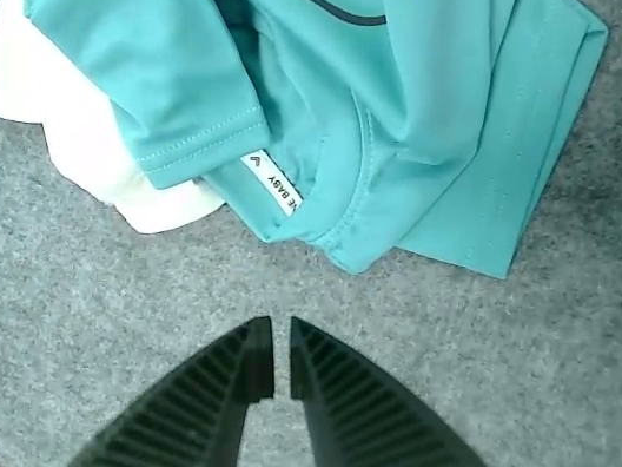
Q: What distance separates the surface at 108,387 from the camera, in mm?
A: 275 mm.
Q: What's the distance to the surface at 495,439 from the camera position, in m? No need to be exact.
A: 0.24 m.
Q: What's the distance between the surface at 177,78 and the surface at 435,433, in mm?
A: 168 mm.
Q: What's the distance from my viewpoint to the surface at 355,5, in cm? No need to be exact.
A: 20 cm.
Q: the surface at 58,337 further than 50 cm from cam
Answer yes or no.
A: No.
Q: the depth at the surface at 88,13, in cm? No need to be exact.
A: 20 cm.
